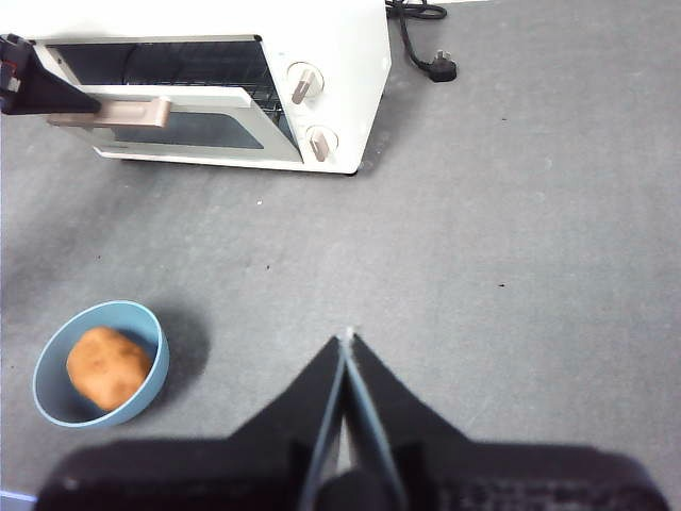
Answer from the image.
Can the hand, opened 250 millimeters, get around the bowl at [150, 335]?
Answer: yes
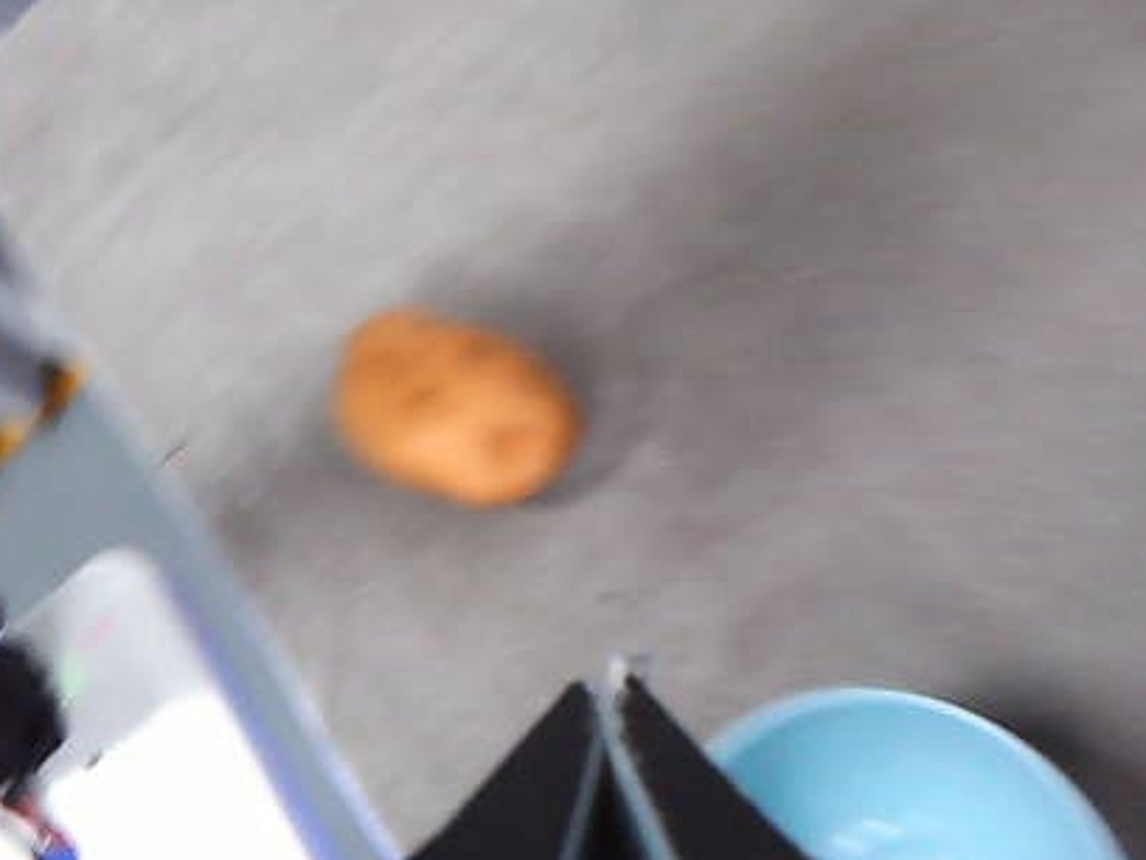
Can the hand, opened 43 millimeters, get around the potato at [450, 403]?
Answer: no
